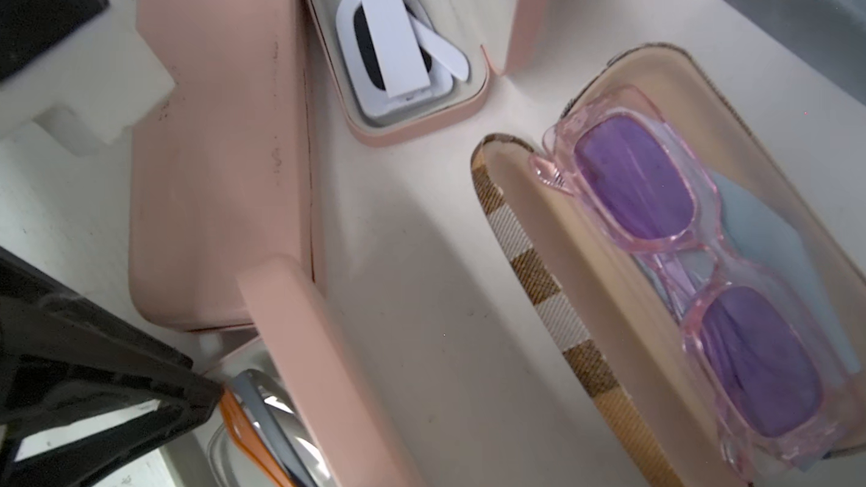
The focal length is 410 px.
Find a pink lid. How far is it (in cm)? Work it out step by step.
Pixel: (373, 441)
Opposite edges: (339, 484), (406, 451)
Apparent size = √((406 − 339)² + (484 − 451)²) = 75 px
Actual size ≈ 1.6 cm
Distance from the camera = focal length × actual size / apparent size = 410 × 1.6 / 75 = 8.7 cm
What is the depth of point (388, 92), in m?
0.188
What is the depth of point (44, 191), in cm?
19.2
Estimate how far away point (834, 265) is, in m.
0.145
